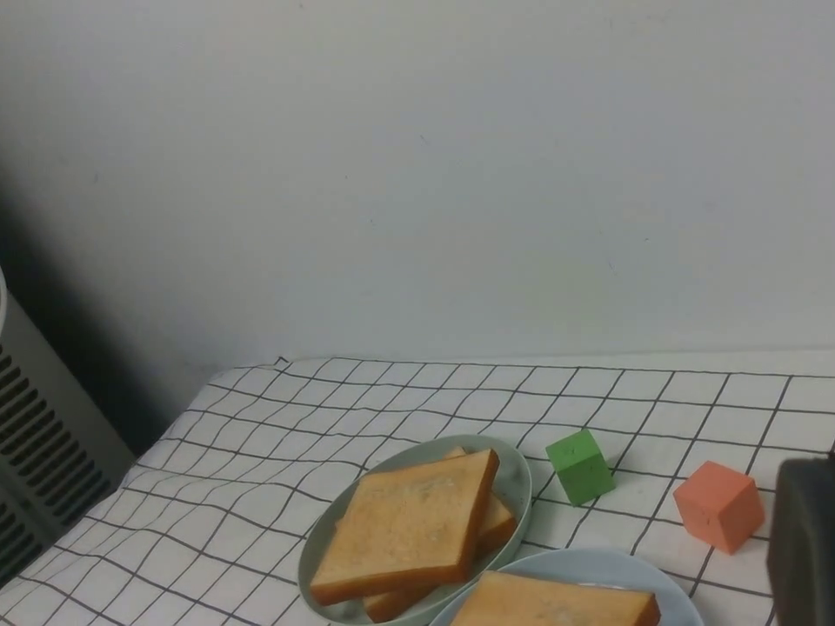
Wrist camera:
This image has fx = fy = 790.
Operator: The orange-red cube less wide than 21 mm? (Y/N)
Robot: N
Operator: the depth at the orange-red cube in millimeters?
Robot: 470
